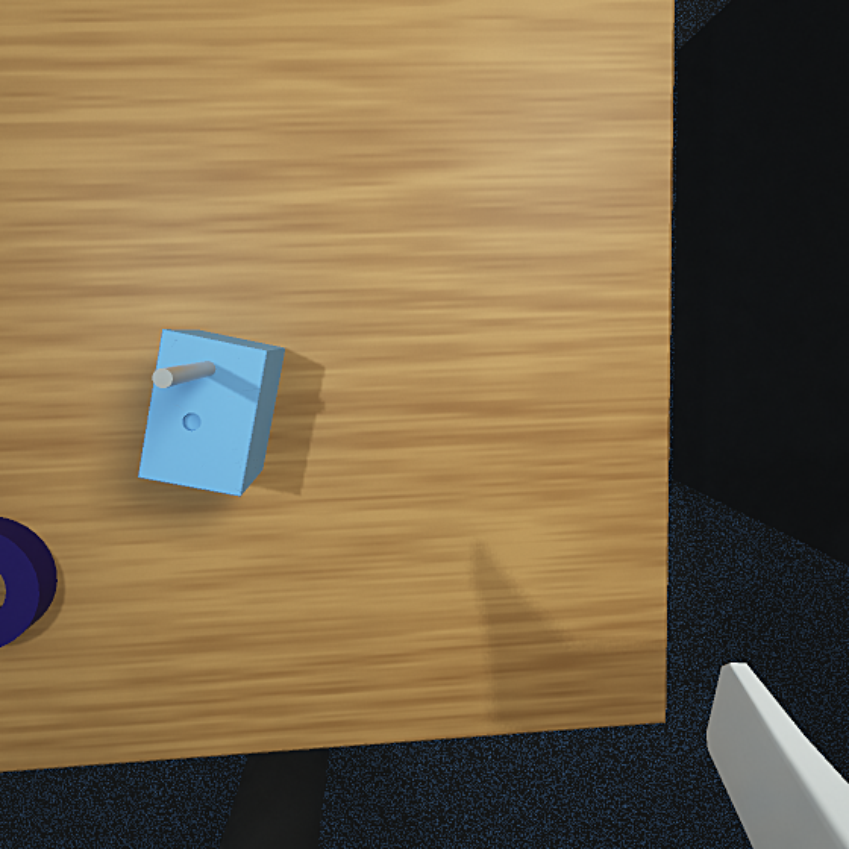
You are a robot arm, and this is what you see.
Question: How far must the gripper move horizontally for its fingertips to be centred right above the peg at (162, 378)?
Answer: ~0.07 meters

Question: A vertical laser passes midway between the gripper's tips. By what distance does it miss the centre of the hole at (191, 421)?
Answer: ~0.07 meters

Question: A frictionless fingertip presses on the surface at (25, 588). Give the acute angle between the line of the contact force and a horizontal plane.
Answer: ~90 degrees

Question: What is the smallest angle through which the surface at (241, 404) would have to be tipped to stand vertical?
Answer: ~90 degrees

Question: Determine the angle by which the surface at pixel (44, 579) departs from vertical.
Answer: ~2 degrees

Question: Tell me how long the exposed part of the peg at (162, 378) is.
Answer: ~0.06 meters

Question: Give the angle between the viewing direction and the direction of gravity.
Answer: ~9 degrees

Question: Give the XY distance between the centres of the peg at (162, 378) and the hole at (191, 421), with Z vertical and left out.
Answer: ~0.02 meters

